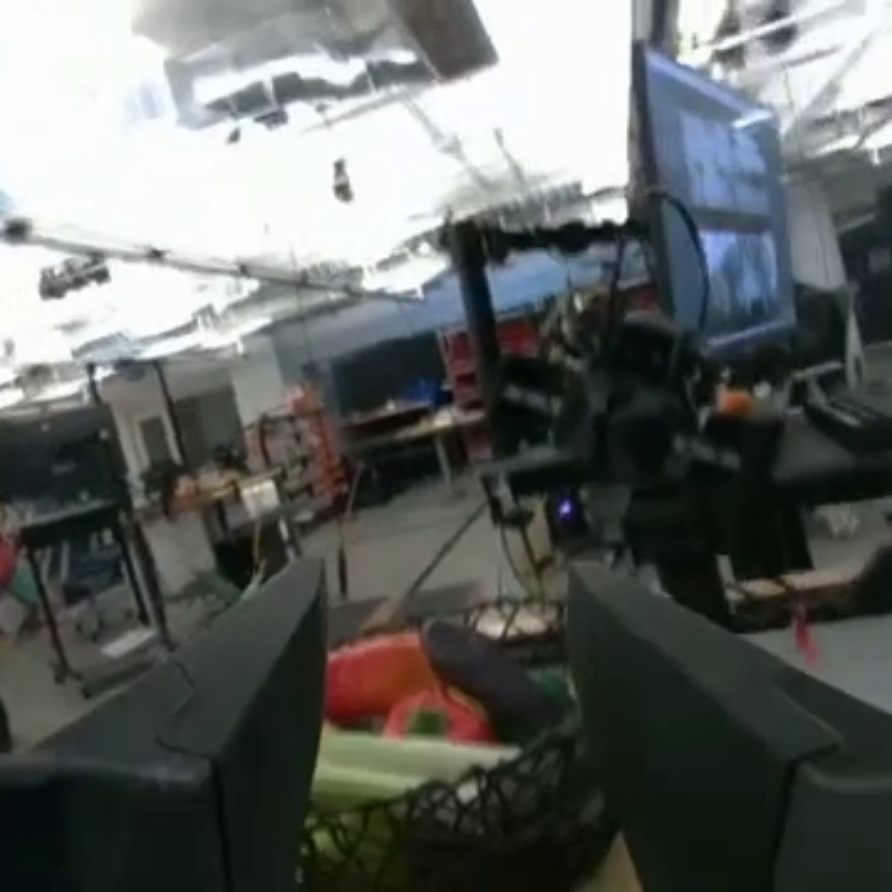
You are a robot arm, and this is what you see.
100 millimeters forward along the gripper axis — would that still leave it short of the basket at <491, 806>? Yes.
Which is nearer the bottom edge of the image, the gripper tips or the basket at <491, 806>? The basket at <491, 806>.
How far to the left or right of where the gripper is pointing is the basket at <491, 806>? 5 centimeters to the right.
